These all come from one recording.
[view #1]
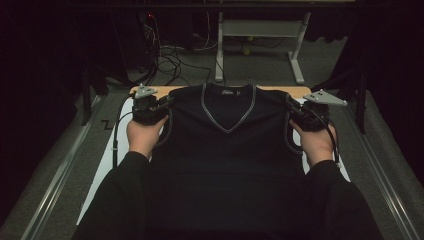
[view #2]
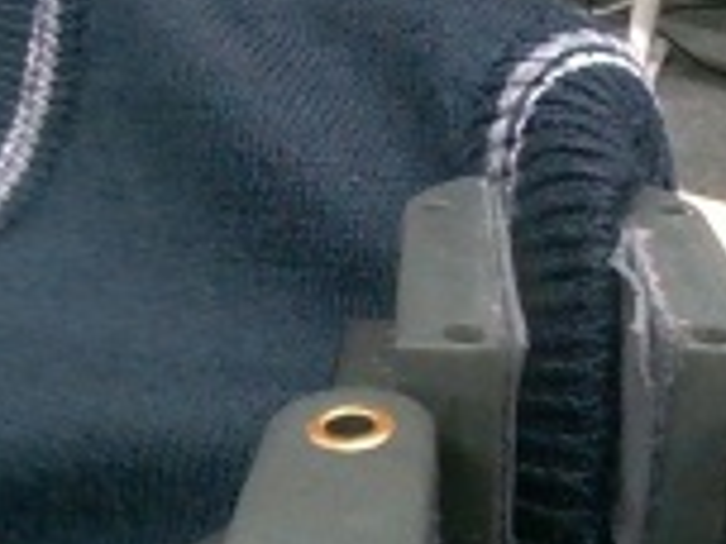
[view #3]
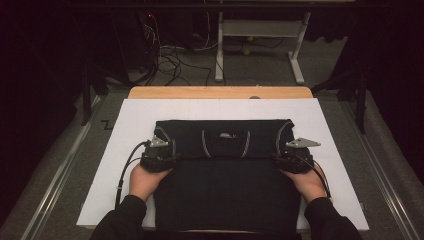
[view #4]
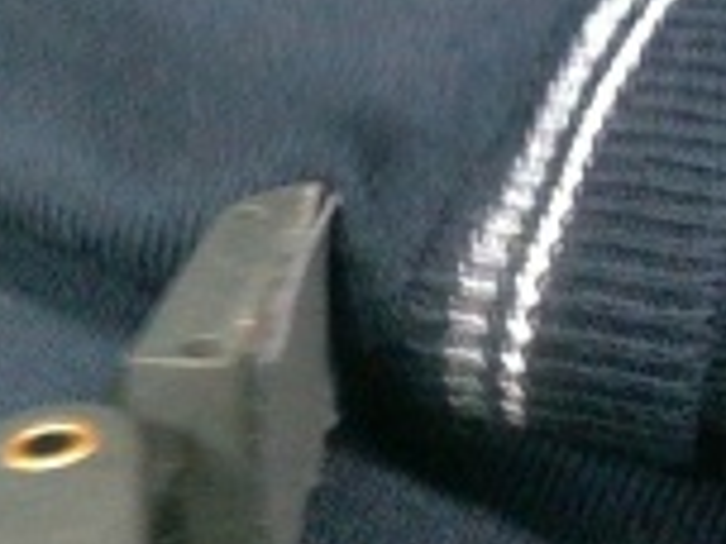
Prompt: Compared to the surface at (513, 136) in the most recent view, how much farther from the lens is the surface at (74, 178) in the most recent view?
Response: 0.9in

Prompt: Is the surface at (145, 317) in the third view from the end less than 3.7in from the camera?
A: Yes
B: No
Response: B

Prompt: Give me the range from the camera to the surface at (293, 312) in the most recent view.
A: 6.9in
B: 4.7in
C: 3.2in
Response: C

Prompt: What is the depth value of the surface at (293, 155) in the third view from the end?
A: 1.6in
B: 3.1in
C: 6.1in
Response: C

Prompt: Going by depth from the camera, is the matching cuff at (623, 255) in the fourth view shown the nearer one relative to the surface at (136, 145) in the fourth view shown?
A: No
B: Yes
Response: B

